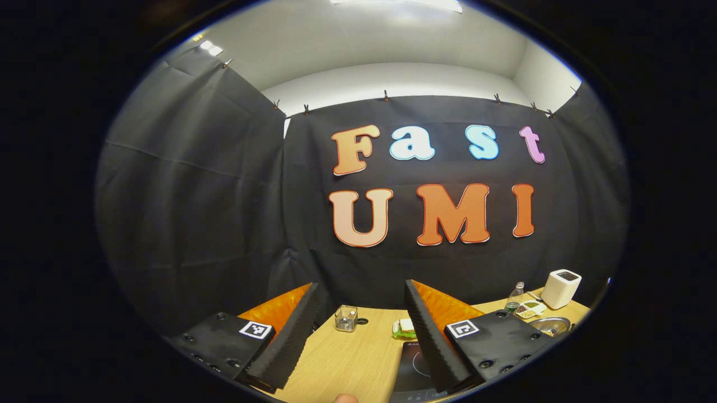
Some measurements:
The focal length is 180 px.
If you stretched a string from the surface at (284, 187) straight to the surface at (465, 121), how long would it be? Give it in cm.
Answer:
119 centimetres
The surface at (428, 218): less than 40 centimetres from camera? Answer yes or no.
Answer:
no
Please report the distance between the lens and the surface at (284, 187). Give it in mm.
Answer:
1015 millimetres
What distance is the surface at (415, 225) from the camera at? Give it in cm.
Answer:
78 centimetres
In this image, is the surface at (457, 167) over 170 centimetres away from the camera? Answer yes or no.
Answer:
no
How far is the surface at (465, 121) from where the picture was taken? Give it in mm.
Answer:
816 millimetres
